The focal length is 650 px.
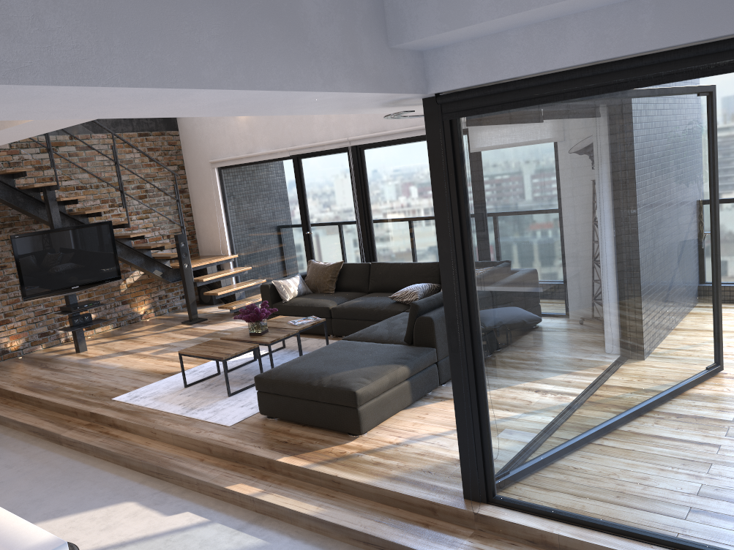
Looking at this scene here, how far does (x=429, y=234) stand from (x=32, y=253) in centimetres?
447

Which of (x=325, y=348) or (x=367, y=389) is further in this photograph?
(x=325, y=348)

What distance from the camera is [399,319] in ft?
19.4

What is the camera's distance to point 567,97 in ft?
8.49

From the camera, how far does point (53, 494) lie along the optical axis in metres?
4.52

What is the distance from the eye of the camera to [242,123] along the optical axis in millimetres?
8984

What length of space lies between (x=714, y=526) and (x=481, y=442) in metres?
1.07

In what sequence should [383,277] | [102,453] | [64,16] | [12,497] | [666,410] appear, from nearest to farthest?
[64,16], [666,410], [12,497], [102,453], [383,277]

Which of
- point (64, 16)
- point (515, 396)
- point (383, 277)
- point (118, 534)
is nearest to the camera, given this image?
point (64, 16)

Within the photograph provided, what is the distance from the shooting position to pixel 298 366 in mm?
4839

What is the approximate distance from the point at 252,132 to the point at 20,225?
315 centimetres

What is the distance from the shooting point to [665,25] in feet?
7.44

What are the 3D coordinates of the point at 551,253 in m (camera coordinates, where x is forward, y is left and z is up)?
(2.87, -0.82, 0.10)

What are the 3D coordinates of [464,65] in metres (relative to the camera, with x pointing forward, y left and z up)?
(2.76, -0.41, 0.89)

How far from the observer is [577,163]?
272 cm

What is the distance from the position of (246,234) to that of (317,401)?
5.41 meters

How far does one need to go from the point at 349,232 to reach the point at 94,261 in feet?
10.2

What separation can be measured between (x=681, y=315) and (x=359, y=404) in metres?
2.24

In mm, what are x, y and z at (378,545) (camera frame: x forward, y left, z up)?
(3326, -60, -1394)

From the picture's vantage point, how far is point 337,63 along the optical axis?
242 cm

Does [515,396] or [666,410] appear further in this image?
[515,396]

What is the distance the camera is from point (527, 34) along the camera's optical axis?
2.57 metres

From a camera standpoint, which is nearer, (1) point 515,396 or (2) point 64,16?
(2) point 64,16
